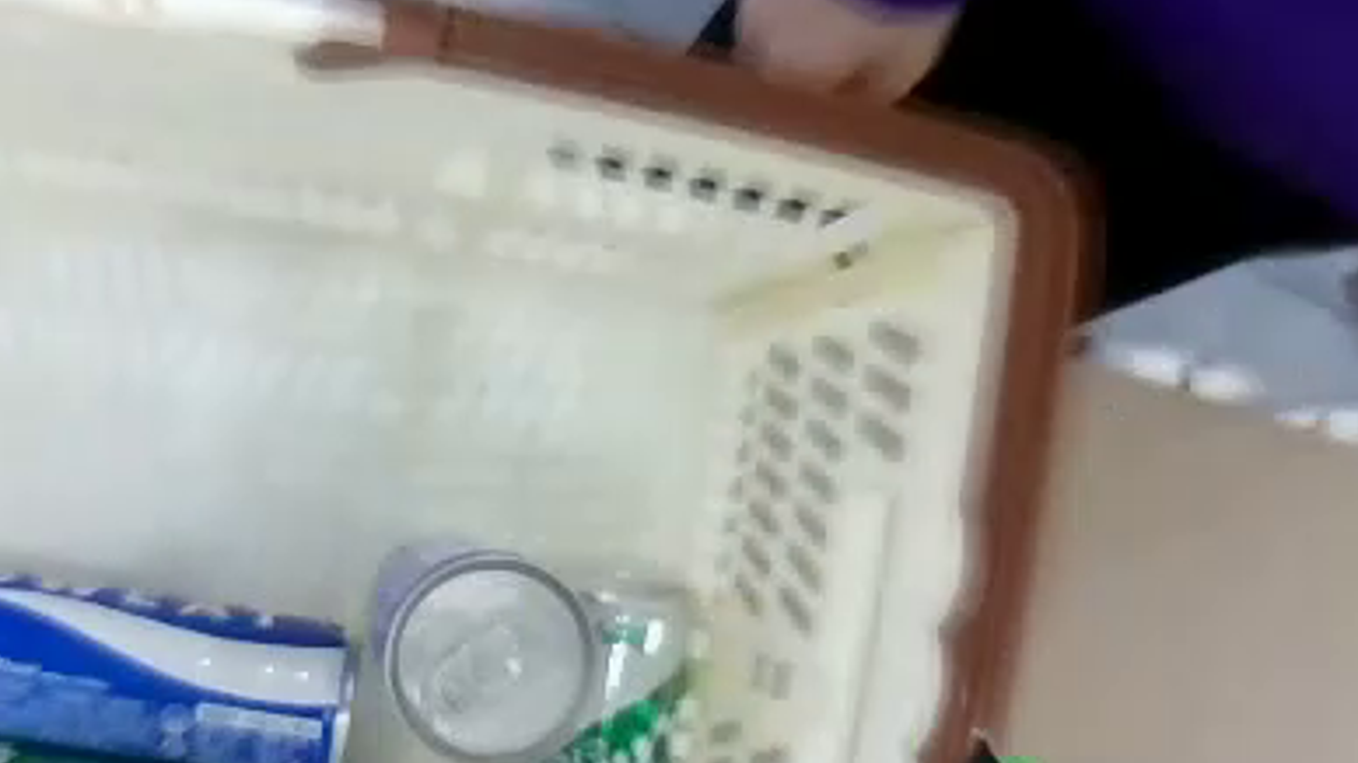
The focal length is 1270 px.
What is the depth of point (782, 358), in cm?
37.1
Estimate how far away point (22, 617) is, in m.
0.355
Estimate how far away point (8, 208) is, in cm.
39.1
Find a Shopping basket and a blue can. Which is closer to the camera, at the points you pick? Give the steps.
Shopping basket: at (1020, 516), depth ≈ 24.0 cm
Blue can: at (131, 659), depth ≈ 35.9 cm
Comparison: 24.0 < 35.9
Answer: Shopping basket
